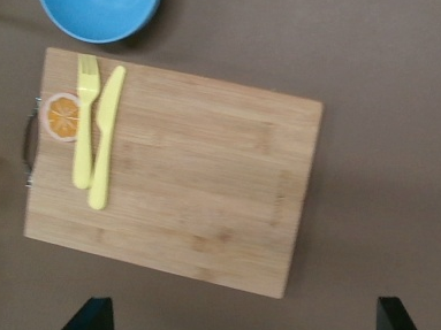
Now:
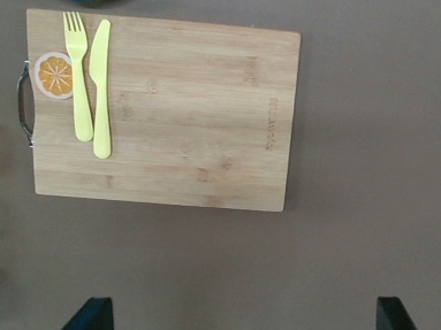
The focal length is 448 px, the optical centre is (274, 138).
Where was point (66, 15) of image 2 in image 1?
[82, 57]
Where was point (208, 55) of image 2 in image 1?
[221, 115]
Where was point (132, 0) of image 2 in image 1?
[152, 50]
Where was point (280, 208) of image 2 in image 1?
[279, 294]
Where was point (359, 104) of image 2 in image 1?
[383, 188]
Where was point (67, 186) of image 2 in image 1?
[57, 233]
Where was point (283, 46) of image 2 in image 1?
[303, 115]
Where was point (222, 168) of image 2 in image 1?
[220, 239]
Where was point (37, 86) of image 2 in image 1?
[44, 125]
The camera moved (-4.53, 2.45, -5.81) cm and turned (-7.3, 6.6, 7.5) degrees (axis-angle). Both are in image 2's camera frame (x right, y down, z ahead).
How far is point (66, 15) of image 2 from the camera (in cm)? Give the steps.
In image 1: (82, 57)
Lens distortion: small
Corrected for the turn = (82, 57) rotated by (7.3, -6.6, -7.5) degrees = (-3, 22)
Disparity in x = -3 - 66 = -69 px
Pixels from centre = -3 - 274 = -277 px
Depth = (focal length · move right - pixels from centre · move ahead) / disparity = (448 · (-4.53) - (-277) · (-5.81)) / (-69) = (-2029.44 - 1609.37) / (-69) = -3638.81 / (-69) = 52.7 cm
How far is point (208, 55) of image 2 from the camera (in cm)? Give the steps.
In image 1: (221, 115)
Lens distortion: small
Corrected for the turn = (221, 115) rotated by (7.3, -6.6, -7.5) degrees = (160, 67)
Disparity in x = 160 - 208 = -48 px
Pixels from centre = 160 - 274 = -114 px
Depth = (focal length · move right - pixels from centre · move ahead) / disparity = (448 · (-4.53) - (-114) · (-5.81)) / (-48) = (-2029.44 - 662.34) / (-48) = -2691.78 / (-48) = 56.1 cm
